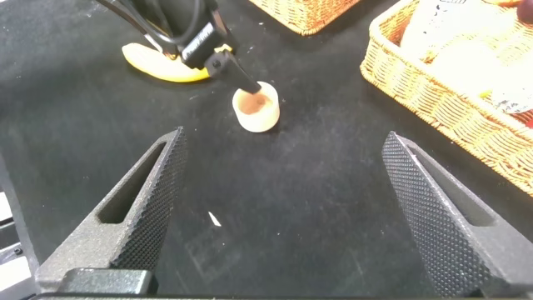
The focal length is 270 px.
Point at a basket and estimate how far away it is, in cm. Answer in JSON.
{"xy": [491, 132], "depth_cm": 26.6}
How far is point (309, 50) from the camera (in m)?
0.40
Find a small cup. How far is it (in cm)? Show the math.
Location: (256, 107)
Opposite edges: (236, 116), (278, 100)
Size in pixels = sqrt((278 - 236)^2 + (116 - 100)^2) = 45 px
True size: about 5.4 cm
Distance from the camera = focal length * true size / size in pixels = 270 * 5.4 / 45 = 32.4 cm
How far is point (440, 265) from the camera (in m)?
0.09
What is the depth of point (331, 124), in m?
0.34
